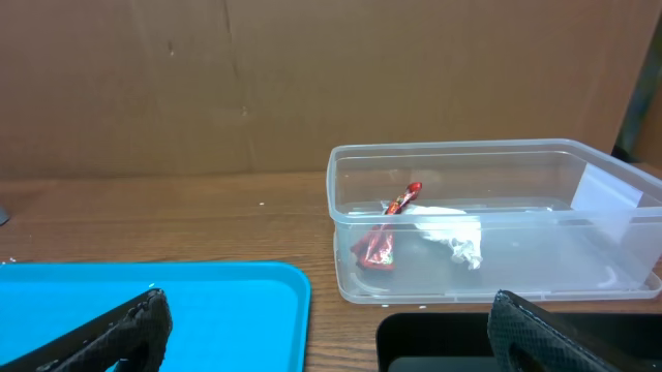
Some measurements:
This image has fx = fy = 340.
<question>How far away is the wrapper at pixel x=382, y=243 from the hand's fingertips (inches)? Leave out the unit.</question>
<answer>8.3</answer>
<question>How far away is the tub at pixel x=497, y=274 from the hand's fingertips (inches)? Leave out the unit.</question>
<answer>11.1</answer>
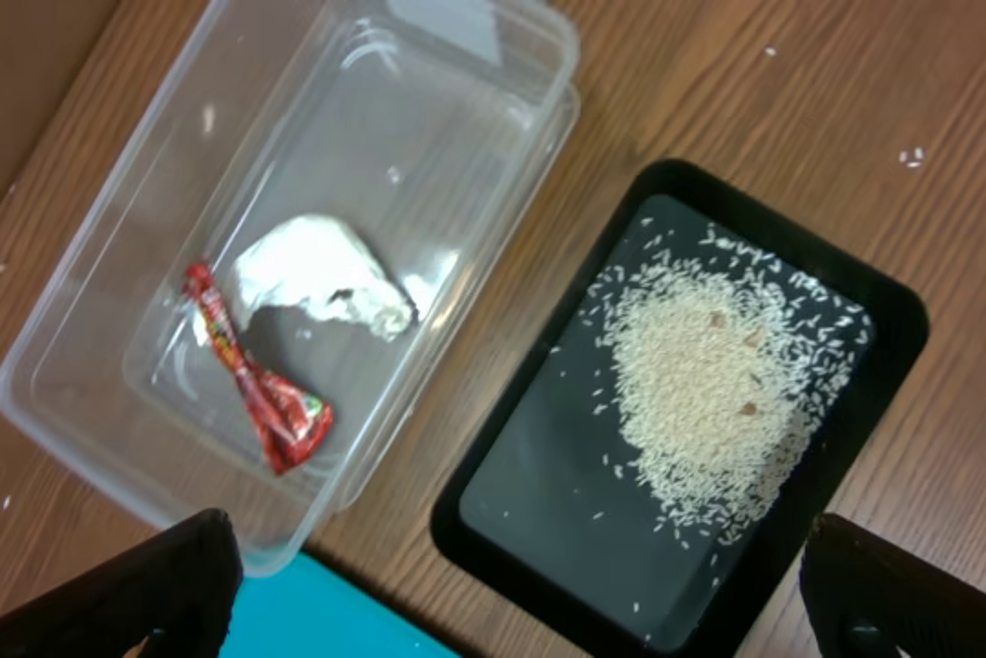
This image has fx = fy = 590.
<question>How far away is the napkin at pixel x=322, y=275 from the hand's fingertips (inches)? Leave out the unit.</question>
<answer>11.8</answer>
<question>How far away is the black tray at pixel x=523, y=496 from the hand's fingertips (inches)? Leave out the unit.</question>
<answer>11.6</answer>
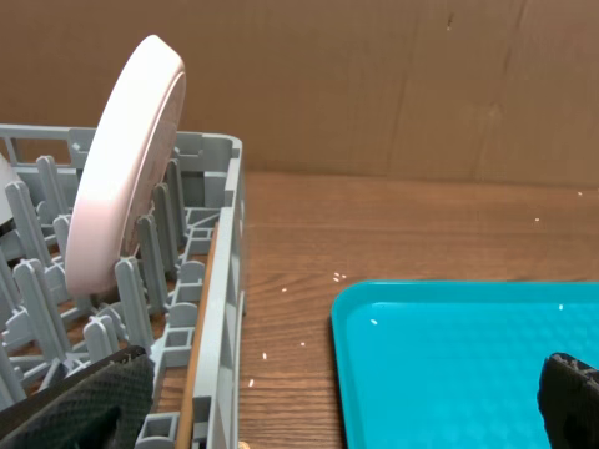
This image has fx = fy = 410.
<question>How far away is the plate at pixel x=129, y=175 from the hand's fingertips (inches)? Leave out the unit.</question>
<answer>7.3</answer>
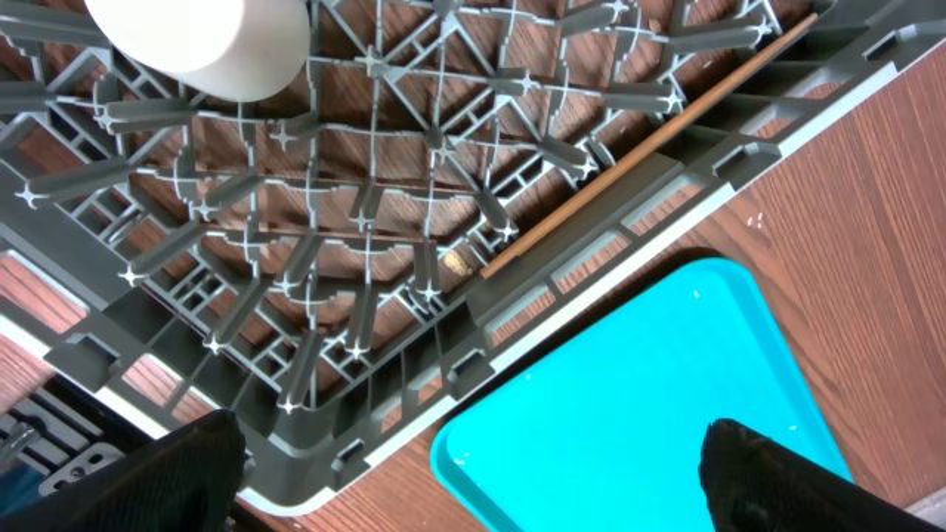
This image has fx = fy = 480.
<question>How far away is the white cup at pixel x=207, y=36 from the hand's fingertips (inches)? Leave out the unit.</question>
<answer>7.0</answer>
